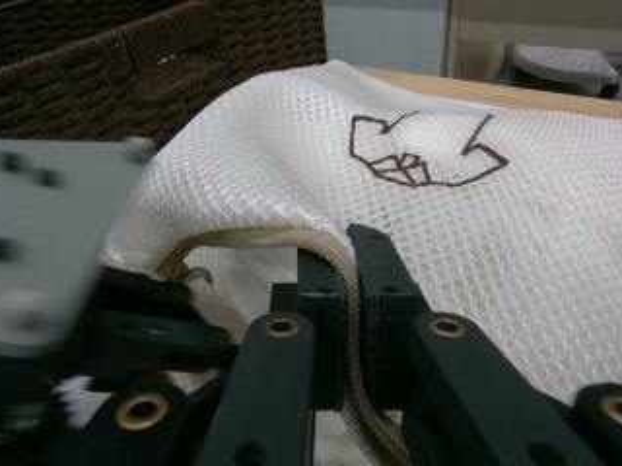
[request] Judging from the image, how far is the surface at <535, 263> from the surface at <329, 160>?
A: 4.9 centimeters
B: 2.9 centimeters
C: 8.4 centimeters
[reply] C
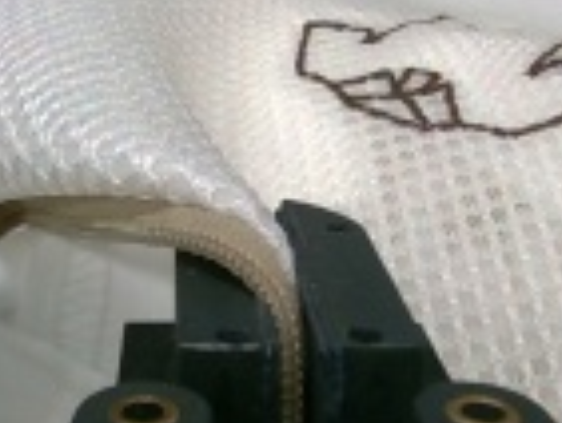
[request] Judging from the image, how far is the surface at <368, 393> from the surface at <420, 417>?
[reply] 0.8 centimeters
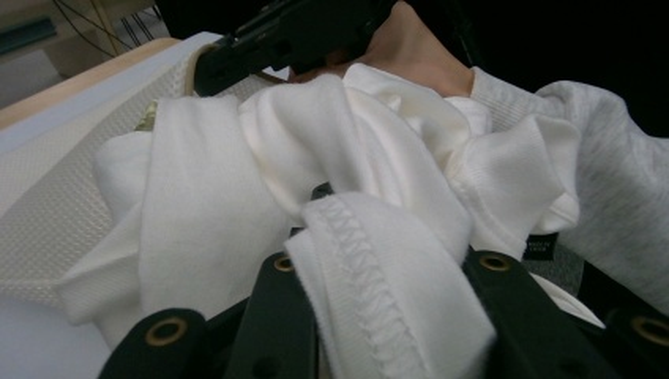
[request] Judging from the image, how far is the surface at <59, 63> from the surface at <213, 38>?
A: 110.7 centimeters
B: 162.0 centimeters
C: 75.7 centimeters
[reply] B
